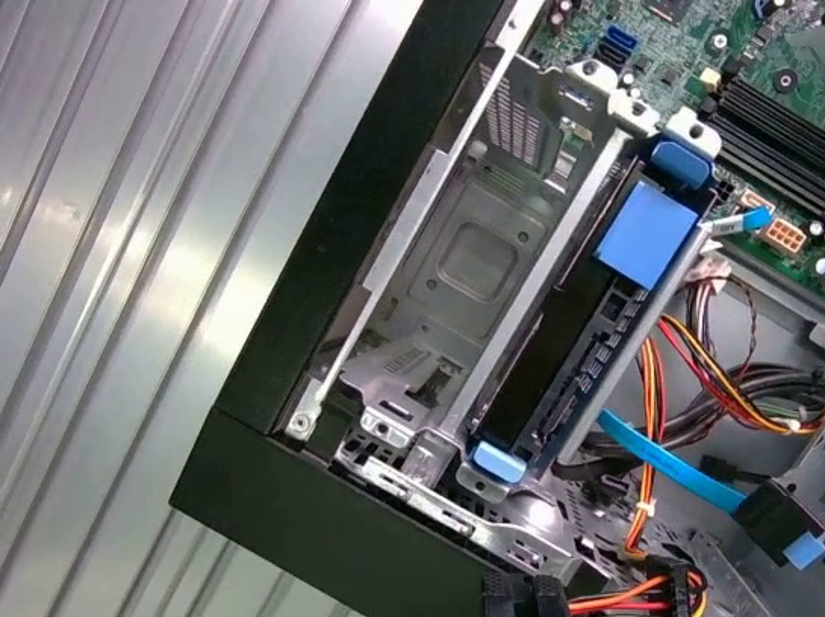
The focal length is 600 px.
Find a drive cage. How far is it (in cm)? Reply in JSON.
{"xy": [456, 257], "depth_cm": 33.5}
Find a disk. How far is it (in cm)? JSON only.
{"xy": [583, 341], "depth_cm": 18.8}
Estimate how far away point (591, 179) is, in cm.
18.0
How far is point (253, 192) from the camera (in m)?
0.340
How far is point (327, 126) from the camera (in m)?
0.334
